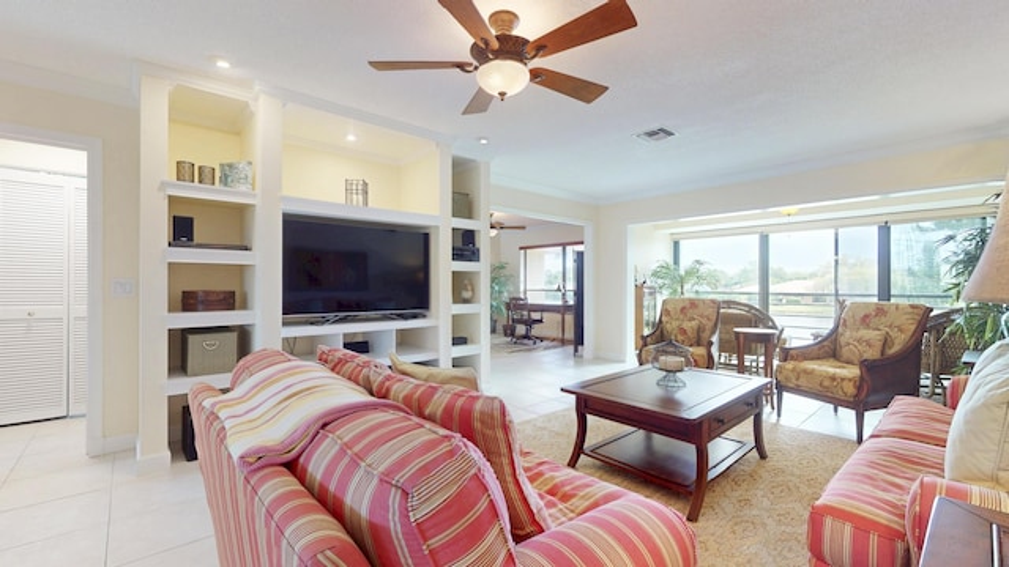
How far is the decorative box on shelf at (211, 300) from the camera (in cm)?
292.2
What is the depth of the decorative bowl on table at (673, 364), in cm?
277.6
